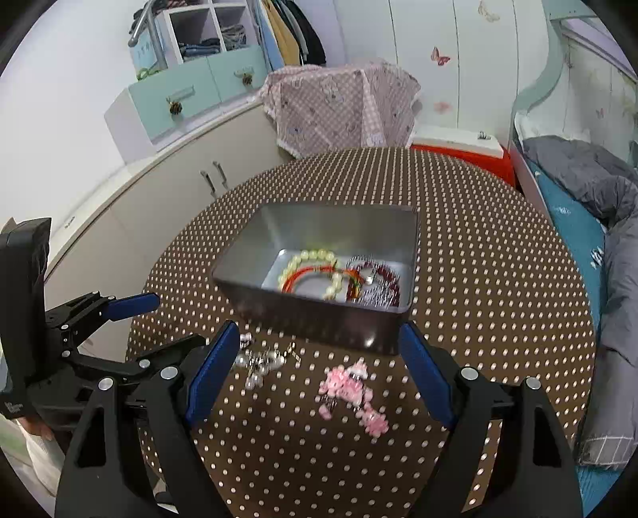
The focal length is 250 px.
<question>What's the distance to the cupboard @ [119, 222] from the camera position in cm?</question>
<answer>53.2</answer>
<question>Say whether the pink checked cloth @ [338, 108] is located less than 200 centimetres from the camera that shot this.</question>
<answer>yes</answer>
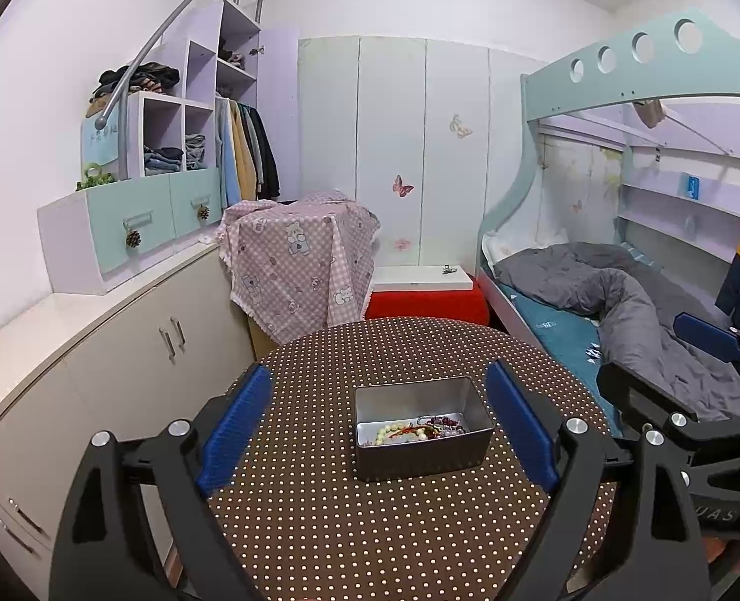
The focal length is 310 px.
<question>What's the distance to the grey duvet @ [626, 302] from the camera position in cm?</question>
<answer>79.7</answer>
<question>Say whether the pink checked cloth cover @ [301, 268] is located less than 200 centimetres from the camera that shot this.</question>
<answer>yes</answer>
